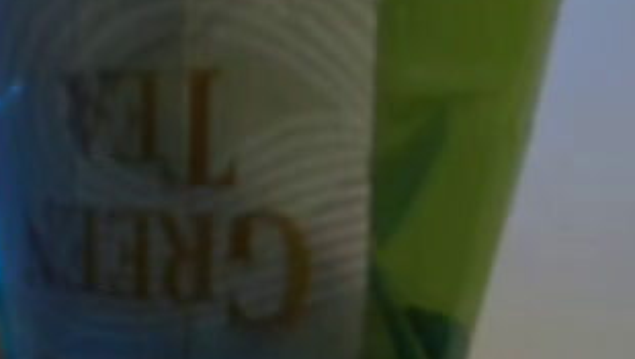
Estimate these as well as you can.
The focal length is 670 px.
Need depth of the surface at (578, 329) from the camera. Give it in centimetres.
Around 22.4cm.
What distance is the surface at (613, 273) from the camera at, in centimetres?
Around 20.9cm.
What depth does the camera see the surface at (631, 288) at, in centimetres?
Around 21.2cm.
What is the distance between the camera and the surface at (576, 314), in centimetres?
Around 22.1cm.
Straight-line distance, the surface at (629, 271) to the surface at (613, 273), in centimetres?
Around 0.4cm.
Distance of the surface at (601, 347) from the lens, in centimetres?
Around 22.7cm.
